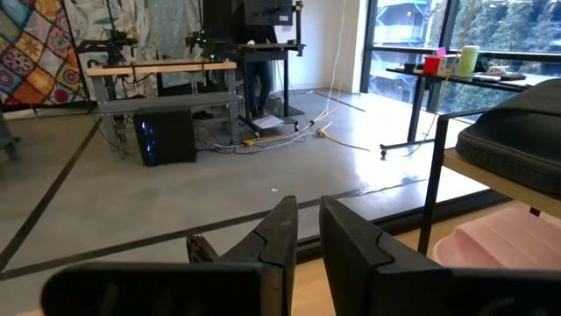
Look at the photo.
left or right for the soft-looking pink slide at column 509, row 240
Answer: Right
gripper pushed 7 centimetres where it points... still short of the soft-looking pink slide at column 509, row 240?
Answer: Yes
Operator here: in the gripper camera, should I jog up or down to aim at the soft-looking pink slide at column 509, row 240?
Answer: Down
